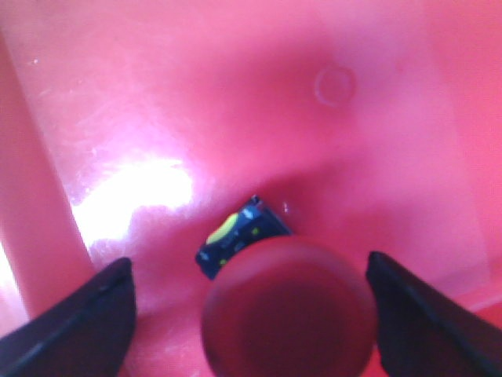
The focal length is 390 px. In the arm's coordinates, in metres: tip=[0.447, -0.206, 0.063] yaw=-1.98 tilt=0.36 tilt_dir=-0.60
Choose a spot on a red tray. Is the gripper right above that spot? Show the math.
Red tray: at (235, 102)
Spot straight below the gripper: (258, 285)
Error right in the picture ≈ -0.005 m
Error up in the picture ≈ 0.063 m
Picture right, in the arm's axes = (cos(yaw), sin(yaw)) = (cos(-1.98), sin(-1.98)) = (-0.398, -0.917)
Picture up, in the arm's axes = (-sin(yaw), cos(yaw)) = (0.917, -0.398)
Move = error right * picture right + error up * picture up = -0.005 * (-0.398, -0.917) + 0.063 * (0.917, -0.398) = (0.060, -0.020) m
New position = tip + move = (0.447, -0.206) + (0.060, -0.020) = (0.507, -0.226) m
Distance to move = sqrt(0.060^2 + (-0.020)^2) = 0.063 m
Lined up (within 0.02 m)? 0.063 >= 0.02, so no
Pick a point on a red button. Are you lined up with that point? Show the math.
Red button: at (285, 310)
Spot straight below the gripper: (258, 285)
Error right in the picture ≈ 0.002 m
Error up in the picture ≈ 0.004 m
Picture right, in the arm's axes = (cos(yaw), sin(yaw)) = (cos(-1.98), sin(-1.98)) = (-0.398, -0.917)
Picture up, in the arm's axes = (-sin(yaw), cos(yaw)) = (0.917, -0.398)
Move = error right * picture right + error up * picture up = 0.002 * (-0.398, -0.917) + 0.004 * (0.917, -0.398) = (0.003, -0.003) m
New position = tip + move = (0.447, -0.206) + (0.003, -0.003) = (0.450, -0.209) m
Distance to move = sqrt(0.003^2 + (-0.003)^2) = 0.004 m
Lined up (within 0.02 m)? 0.004 < 0.02, so yes
